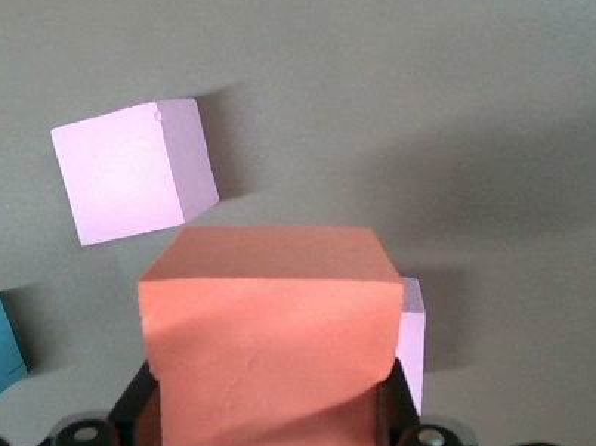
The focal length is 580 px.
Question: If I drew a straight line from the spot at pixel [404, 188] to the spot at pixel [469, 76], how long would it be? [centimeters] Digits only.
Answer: 7.3

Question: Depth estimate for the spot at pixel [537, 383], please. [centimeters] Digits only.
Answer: 34.6

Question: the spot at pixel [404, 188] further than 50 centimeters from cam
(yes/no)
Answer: No.

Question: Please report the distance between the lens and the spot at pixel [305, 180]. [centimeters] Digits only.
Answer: 34.0

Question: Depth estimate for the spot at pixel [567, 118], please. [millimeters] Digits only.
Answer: 311

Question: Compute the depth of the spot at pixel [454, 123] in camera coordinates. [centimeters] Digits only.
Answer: 32.0

